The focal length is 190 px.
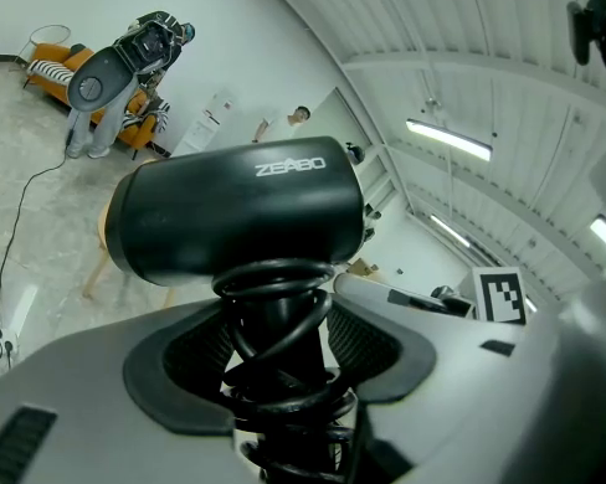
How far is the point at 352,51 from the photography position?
173.5 cm

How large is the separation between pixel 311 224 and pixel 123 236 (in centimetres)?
9.4

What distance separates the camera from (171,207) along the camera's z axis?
0.242ft

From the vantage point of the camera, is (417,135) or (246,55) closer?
(246,55)

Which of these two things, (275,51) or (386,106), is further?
(386,106)

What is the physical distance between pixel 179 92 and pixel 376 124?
3.136m

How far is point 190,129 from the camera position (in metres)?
1.606

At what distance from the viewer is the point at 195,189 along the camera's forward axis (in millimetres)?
76

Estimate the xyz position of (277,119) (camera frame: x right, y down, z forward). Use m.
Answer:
(-0.328, -1.704, 2.249)

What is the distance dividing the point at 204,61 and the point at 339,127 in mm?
2335

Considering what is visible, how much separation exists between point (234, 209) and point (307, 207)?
0.033 m

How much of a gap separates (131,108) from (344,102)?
9.941ft

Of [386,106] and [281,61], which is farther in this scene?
[386,106]

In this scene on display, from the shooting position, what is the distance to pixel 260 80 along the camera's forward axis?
177.9 centimetres

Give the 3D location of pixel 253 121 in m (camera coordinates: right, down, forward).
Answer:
(-0.635, -1.612, 2.112)

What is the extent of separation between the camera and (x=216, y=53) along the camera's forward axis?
1338mm

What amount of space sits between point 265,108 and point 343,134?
1559 mm

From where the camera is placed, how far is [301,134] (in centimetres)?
263.6

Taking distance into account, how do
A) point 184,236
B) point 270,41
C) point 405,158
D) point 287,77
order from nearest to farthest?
point 184,236 → point 270,41 → point 287,77 → point 405,158

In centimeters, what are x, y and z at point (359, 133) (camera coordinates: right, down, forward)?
(112.5, -201.9, 314.3)

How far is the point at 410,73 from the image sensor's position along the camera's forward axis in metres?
1.517

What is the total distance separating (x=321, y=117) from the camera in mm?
2580

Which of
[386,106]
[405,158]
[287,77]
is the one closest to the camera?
[287,77]
